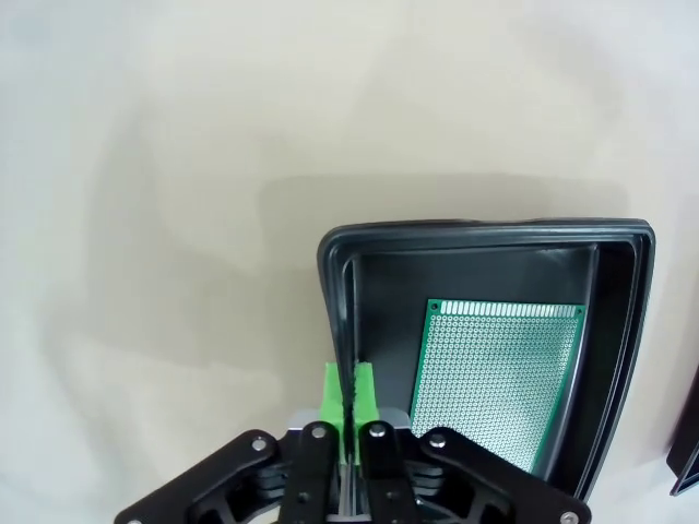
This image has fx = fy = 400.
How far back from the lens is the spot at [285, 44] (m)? 0.13 metres
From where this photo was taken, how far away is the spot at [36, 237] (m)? 0.14 metres
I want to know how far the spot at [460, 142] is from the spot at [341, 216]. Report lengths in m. 0.06 metres
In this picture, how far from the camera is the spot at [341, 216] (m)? 0.15 metres
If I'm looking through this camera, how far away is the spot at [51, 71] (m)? 0.13 metres
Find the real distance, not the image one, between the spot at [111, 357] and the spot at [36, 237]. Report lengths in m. 0.07 metres
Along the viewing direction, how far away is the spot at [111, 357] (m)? 0.16 metres
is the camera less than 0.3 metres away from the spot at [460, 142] yes
